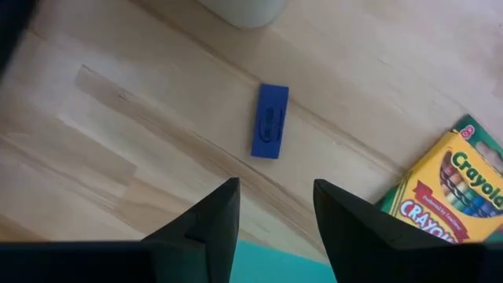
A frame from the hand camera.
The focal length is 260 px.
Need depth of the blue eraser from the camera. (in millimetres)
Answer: Roughly 177mm.
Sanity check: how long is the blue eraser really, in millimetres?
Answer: Roughly 50mm.
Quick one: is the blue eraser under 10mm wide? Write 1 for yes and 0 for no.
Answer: 0
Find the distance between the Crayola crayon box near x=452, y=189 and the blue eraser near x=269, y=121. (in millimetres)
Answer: Roughly 135mm.
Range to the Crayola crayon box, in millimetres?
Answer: Roughly 174mm.
